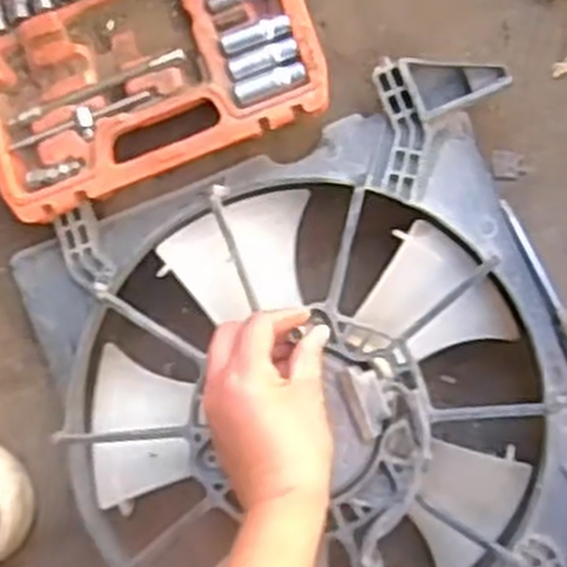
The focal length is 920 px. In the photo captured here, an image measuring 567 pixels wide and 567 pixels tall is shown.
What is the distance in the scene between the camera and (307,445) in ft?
1.78

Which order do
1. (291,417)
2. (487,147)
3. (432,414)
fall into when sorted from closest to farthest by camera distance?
1. (291,417)
2. (432,414)
3. (487,147)

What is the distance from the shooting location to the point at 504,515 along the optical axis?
25.06 inches

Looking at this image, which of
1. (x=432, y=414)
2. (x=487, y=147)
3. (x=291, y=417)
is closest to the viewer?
(x=291, y=417)

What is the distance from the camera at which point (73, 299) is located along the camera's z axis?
703mm

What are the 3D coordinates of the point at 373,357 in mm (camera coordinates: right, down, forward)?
(62, 49, 632)

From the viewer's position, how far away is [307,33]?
25.44 inches

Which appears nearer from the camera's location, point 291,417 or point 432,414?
point 291,417

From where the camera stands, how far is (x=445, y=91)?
0.66m

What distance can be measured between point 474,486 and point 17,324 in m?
0.37

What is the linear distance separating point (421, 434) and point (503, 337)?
0.308ft

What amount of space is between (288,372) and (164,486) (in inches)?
6.47

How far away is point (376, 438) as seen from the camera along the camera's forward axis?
62.0cm

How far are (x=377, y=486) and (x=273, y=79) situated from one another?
0.29 meters

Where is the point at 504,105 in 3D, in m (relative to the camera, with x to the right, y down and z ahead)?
(0.169, -0.136, 0.677)

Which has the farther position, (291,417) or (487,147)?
(487,147)

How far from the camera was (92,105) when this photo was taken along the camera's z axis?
0.68 metres

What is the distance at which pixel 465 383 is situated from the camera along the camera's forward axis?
69.6 centimetres

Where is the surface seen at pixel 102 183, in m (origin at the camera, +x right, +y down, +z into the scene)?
(-0.127, -0.072, 0.669)

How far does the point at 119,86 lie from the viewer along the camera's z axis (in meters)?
0.68

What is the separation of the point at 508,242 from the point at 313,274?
146mm

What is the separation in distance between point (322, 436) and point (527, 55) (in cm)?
33.0
